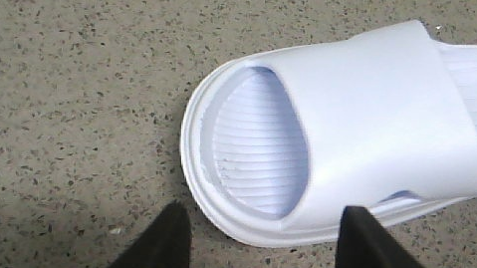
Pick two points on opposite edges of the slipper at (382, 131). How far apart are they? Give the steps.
Actual size ~ 9.3 cm
Opposite edges: (362, 34), (401, 220)
Apparent size = sqrt((401 - 362)**2 + (220 - 34)**2) = 190 px
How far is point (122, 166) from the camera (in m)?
0.223
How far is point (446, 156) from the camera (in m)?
0.213
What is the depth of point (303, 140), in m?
0.232
